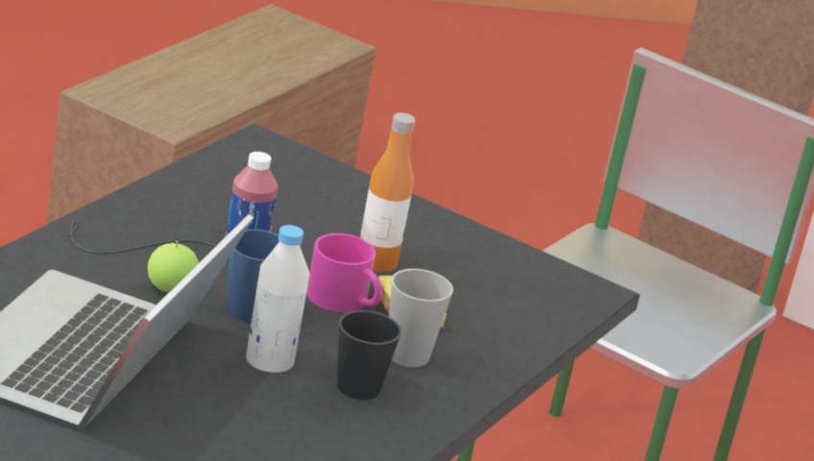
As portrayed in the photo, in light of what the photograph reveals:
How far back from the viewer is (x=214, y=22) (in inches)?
237.71

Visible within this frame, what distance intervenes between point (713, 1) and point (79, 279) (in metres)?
2.326

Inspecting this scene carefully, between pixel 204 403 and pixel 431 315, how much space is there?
325mm

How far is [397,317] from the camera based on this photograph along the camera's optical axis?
278.0 centimetres

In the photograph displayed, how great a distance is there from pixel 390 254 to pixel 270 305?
35.6 cm

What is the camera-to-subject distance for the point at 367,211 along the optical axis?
299.9 centimetres

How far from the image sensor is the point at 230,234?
2.659m

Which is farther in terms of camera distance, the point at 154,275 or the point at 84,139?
the point at 84,139

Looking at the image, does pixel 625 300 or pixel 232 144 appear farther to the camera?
pixel 232 144

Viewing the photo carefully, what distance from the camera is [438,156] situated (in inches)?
217.63

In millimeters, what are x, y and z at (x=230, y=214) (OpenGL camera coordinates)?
(-249, 22, -2999)

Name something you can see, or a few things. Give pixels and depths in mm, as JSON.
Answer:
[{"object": "bottle", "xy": [278, 304], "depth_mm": 2695}]

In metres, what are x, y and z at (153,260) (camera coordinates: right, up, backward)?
(-0.341, -0.041, -2.849)

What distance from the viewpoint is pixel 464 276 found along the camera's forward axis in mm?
3057

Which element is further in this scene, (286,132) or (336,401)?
(286,132)

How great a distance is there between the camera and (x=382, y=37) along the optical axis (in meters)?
6.150

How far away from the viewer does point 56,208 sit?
4556 mm

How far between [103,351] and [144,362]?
0.064 m
